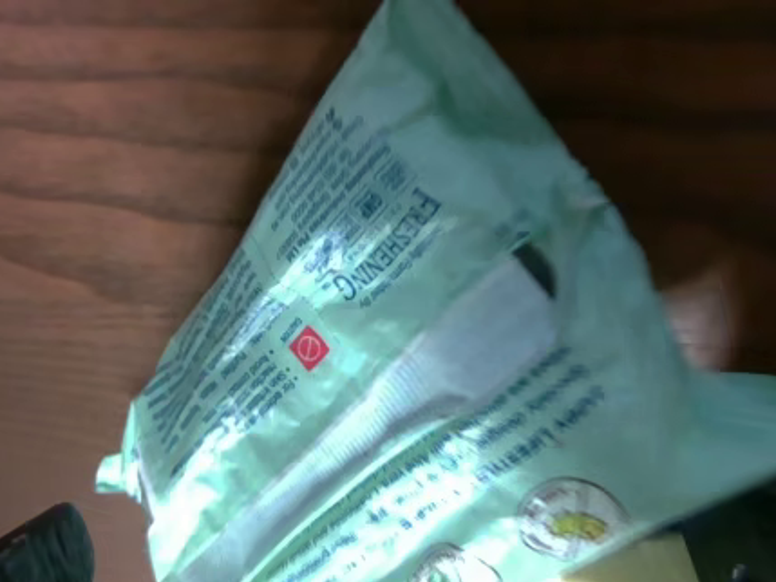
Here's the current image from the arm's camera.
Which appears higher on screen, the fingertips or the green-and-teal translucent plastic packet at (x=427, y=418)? the green-and-teal translucent plastic packet at (x=427, y=418)
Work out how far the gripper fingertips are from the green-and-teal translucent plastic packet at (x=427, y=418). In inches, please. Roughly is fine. 1 in
